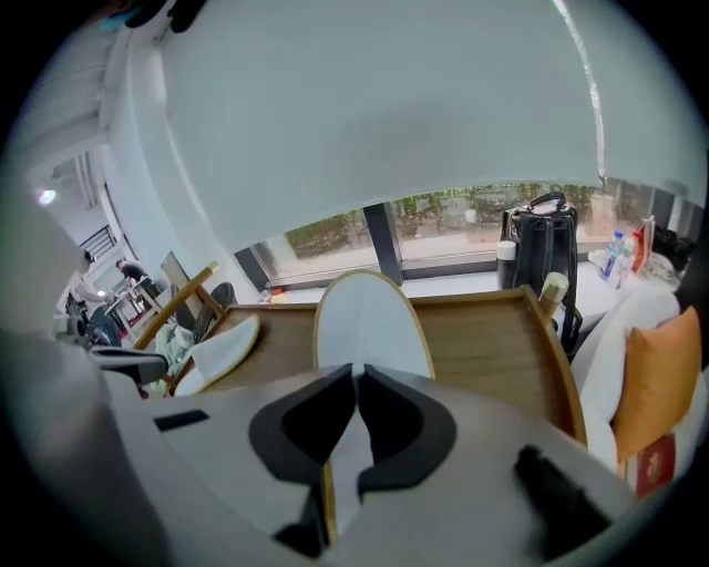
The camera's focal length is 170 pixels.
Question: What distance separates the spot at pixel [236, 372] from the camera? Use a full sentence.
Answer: From the viewpoint of this photo, the spot at pixel [236, 372] is 23.8 cm away.

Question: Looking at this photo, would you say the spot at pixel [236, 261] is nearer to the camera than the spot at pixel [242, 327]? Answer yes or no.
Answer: No.

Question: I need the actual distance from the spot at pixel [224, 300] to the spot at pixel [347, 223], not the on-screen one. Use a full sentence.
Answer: The direct distance between the spot at pixel [224, 300] and the spot at pixel [347, 223] works out to 74.4 cm.

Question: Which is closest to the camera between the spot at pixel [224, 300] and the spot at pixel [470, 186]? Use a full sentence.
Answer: Of the spot at pixel [470, 186] and the spot at pixel [224, 300], the one nearer the lens is the spot at pixel [470, 186].

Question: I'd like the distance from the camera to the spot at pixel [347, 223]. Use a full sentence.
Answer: The distance from the camera to the spot at pixel [347, 223] is 85.5 cm.

